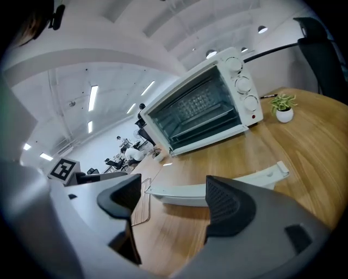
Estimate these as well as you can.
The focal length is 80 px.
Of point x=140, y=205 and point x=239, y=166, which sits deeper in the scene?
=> point x=140, y=205
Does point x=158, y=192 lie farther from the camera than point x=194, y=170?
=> no
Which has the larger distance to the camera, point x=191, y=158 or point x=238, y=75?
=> point x=191, y=158
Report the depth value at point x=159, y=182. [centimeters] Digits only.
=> 29.9
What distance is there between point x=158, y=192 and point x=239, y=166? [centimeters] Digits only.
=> 21.2
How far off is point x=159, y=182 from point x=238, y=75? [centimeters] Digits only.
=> 45.4
